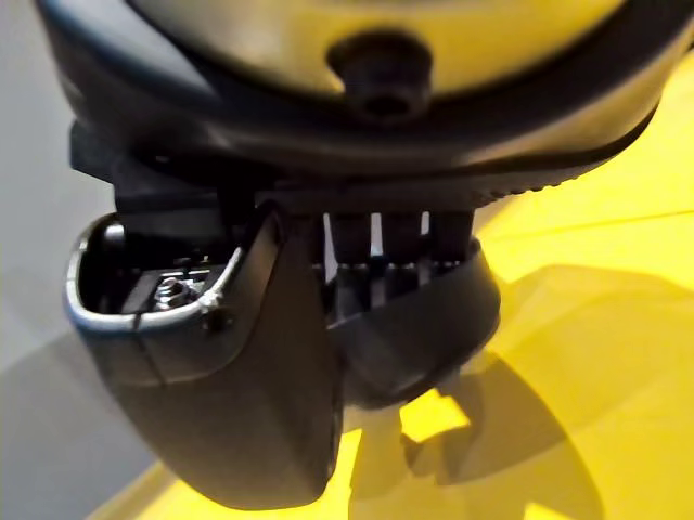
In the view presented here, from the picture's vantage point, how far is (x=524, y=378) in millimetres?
132

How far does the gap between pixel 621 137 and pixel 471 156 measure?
0.040 m

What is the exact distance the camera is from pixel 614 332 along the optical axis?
0.407 ft

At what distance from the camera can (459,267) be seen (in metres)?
0.111

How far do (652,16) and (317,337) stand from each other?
0.084 metres

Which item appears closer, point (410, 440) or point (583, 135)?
point (583, 135)

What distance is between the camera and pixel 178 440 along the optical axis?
0.064 metres

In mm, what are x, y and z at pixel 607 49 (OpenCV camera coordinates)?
(39, -33, 50)

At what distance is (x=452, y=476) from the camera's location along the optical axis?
11.8 cm

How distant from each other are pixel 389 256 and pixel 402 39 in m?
0.074

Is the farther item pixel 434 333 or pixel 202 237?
pixel 434 333

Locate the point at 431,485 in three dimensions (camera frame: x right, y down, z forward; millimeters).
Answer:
(27, 80, 118)

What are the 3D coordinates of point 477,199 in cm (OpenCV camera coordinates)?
(3.0, -1.6, 7.9)

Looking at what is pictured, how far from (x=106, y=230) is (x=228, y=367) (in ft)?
0.157

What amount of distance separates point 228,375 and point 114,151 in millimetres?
51

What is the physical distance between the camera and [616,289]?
5.31 inches

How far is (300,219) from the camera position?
8.3 cm

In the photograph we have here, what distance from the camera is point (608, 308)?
131 mm

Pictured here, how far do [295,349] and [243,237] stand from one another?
0.080ft

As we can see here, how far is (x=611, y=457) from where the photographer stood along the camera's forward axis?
0.096 metres
